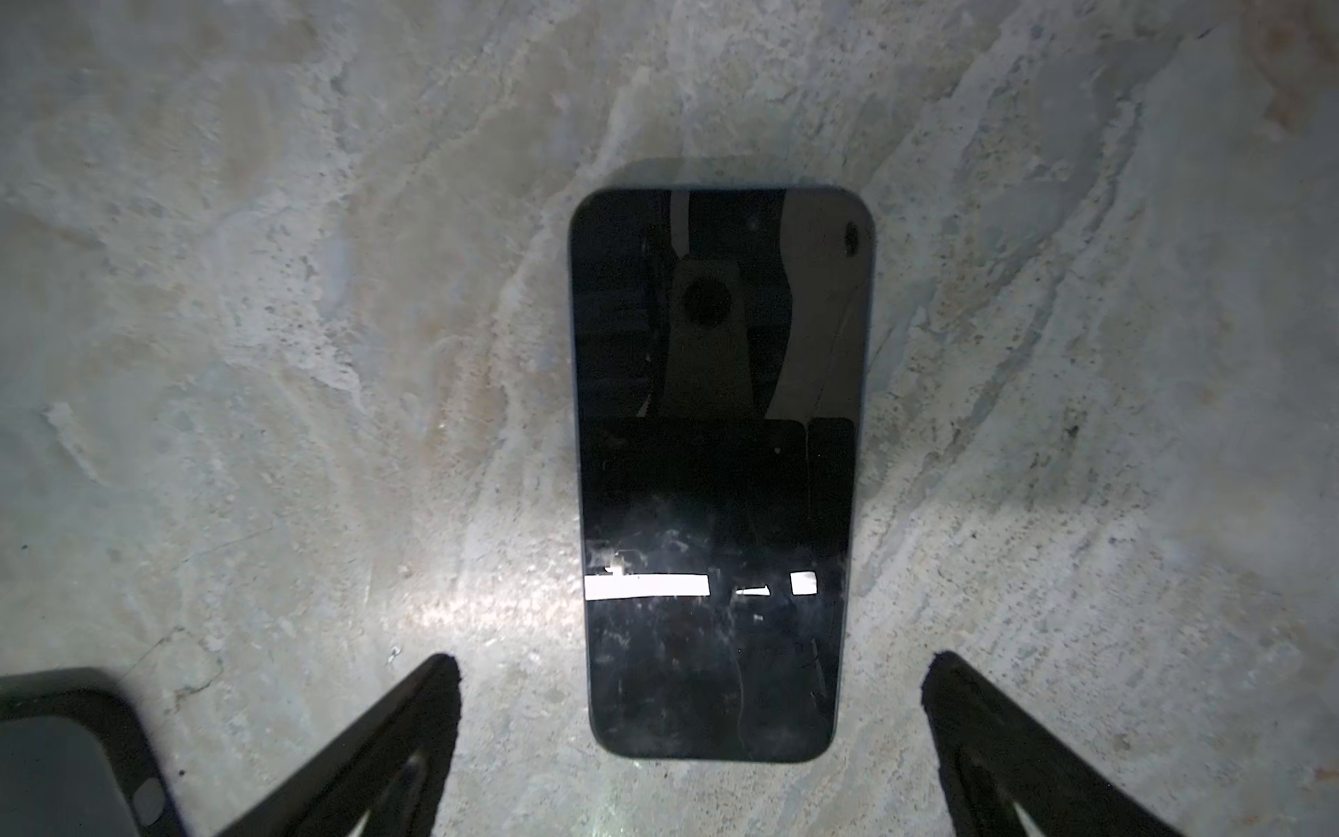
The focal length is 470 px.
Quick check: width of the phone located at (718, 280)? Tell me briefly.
From the image, the width of the phone located at (718, 280) is estimated at 2.7 in.
